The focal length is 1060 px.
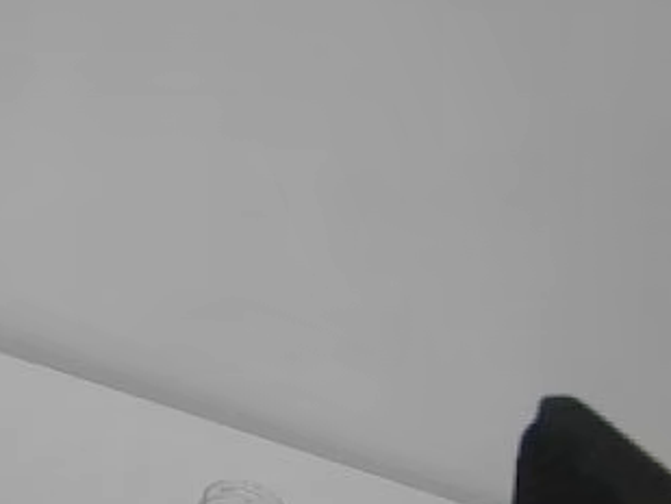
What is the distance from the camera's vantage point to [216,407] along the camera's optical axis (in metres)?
0.719

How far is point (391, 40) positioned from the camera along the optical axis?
1.950ft

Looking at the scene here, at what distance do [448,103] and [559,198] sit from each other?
0.276 feet

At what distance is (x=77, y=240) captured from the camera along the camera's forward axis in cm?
68.5

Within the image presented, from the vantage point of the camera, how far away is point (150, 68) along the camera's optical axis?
62.5 centimetres

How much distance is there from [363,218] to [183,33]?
0.504 ft

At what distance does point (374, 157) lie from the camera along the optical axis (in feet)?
2.055

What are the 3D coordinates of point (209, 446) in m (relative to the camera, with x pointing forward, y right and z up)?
(0.678, -0.080, -0.124)

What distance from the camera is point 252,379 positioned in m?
0.705

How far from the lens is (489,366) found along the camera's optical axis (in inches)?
26.46

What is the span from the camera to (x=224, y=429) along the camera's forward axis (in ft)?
2.297

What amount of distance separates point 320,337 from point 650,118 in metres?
0.238

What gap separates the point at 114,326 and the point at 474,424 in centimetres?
24.4

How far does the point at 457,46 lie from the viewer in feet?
1.938

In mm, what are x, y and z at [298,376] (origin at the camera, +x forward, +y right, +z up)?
(698, -24, -81)

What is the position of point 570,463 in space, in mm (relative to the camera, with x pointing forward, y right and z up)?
(113, 24, -22)

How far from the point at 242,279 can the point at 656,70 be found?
0.894 feet

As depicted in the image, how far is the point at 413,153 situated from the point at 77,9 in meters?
0.215
